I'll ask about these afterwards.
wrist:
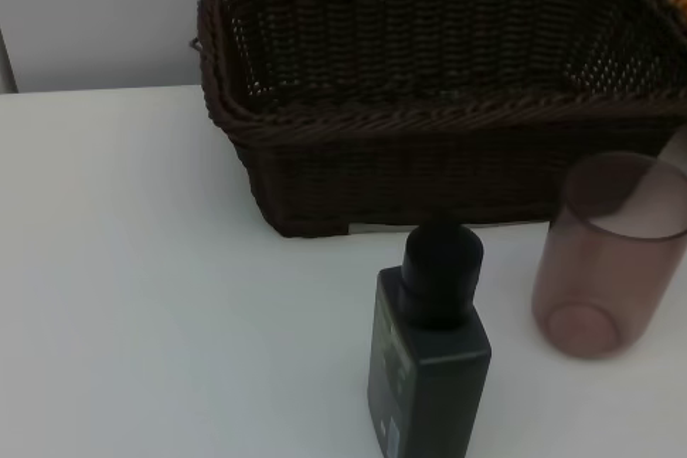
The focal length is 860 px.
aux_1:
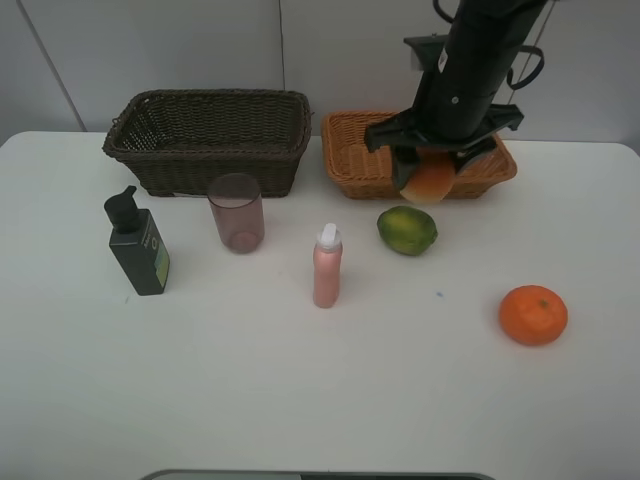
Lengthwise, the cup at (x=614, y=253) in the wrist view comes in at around 4.4in.
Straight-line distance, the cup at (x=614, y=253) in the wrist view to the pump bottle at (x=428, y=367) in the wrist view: 5.1in.
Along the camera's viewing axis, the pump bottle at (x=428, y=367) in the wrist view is 14.0in out.
